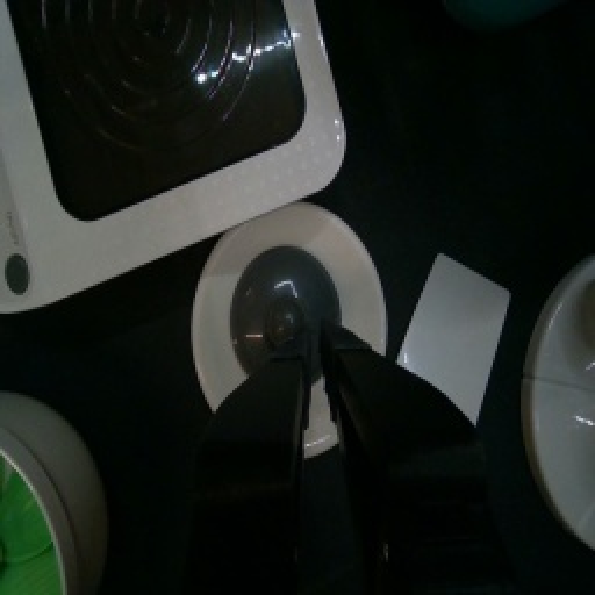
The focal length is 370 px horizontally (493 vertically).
Along the viewing direction, how far away is the white card seen at x=456, y=340 (meters)? Roughly is fine. About 0.19 meters from the camera.
Along the viewing direction, how far away is the black table seen at x=140, y=326 (meters)? Roughly is fine. About 0.19 meters from the camera.
Along the viewing direction, how far away is the central knob seen at x=287, y=321 (meters)? Roughly is fine. About 0.18 meters from the camera.
Along the viewing direction, how far away is the white scale seen at x=163, y=105 (meters)? Roughly is fine. About 0.16 meters from the camera.
